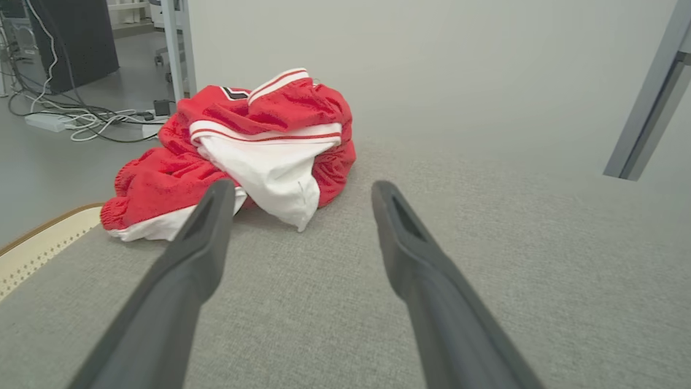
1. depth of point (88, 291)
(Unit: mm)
255
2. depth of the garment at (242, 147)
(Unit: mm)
303
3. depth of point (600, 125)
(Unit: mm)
704
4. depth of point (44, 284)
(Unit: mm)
259
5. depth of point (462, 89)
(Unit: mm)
746
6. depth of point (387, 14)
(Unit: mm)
715
